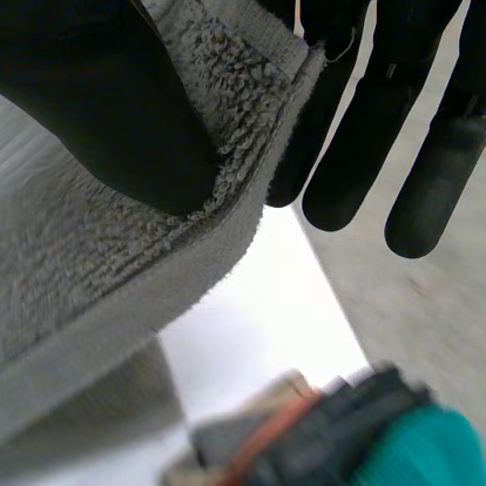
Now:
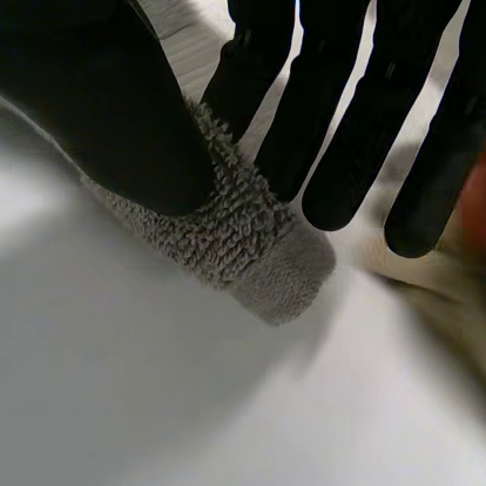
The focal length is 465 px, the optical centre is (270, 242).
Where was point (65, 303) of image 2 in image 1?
out of view
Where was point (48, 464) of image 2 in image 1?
out of view
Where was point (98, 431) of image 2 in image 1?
out of view
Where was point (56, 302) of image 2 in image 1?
out of view
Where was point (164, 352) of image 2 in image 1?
out of view
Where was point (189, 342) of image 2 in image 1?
out of view
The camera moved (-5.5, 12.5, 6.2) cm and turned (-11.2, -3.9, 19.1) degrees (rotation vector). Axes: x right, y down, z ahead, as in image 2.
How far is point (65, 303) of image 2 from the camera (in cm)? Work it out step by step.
Match in image 1: out of view, so can't triangulate
Depth ~ 12.7 cm
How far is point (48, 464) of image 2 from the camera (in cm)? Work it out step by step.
Match in image 1: out of view, so can't triangulate
Depth ~ 10.4 cm
